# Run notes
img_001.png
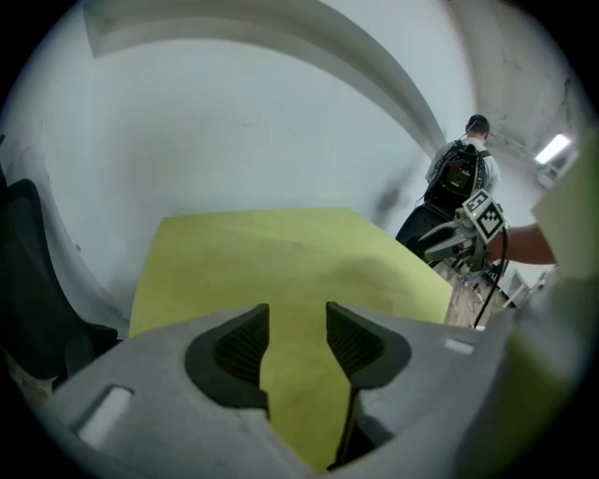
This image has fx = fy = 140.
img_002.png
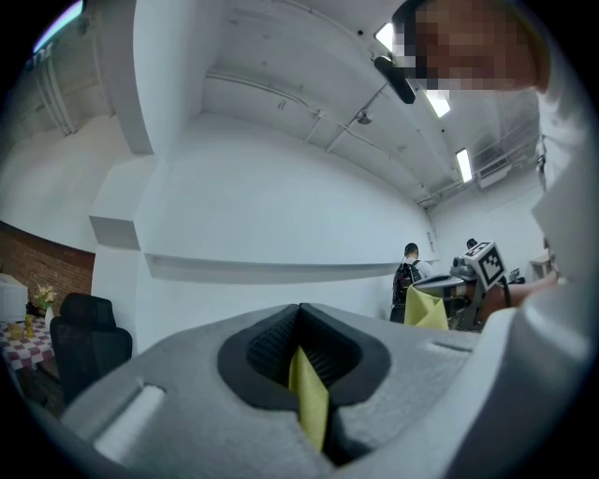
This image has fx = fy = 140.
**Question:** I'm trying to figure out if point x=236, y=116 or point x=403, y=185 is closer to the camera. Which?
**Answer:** point x=236, y=116

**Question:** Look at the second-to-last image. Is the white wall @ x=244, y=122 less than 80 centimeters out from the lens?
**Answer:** yes

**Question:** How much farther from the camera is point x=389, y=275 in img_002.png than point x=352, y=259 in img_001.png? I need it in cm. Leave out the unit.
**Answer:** 140.2

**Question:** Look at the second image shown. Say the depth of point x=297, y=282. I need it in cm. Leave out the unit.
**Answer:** 118.0

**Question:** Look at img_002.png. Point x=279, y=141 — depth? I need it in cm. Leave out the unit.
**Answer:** 143.2

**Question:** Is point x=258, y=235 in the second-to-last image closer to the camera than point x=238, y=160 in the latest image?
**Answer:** yes

